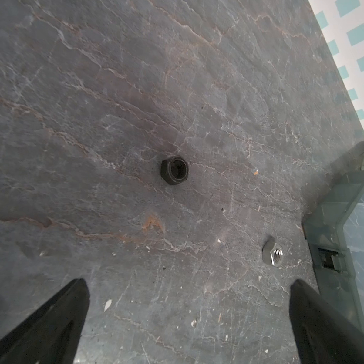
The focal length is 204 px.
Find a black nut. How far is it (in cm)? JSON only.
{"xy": [174, 170], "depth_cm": 17.1}
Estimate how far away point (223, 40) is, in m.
0.22
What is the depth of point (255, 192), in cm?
23.7
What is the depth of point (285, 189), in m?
0.27
